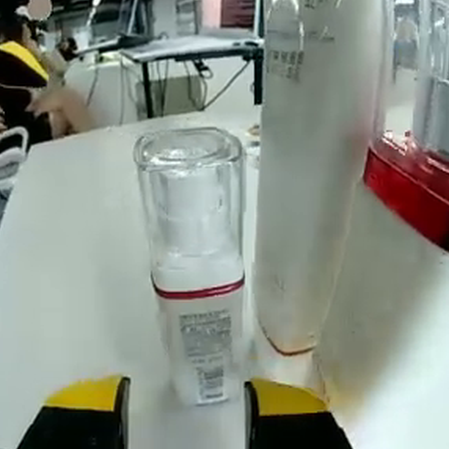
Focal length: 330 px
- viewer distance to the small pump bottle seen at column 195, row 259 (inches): 3.5
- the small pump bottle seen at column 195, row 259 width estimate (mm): 28
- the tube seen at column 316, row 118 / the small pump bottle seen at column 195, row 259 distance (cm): 5.0
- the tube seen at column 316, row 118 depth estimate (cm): 7.9
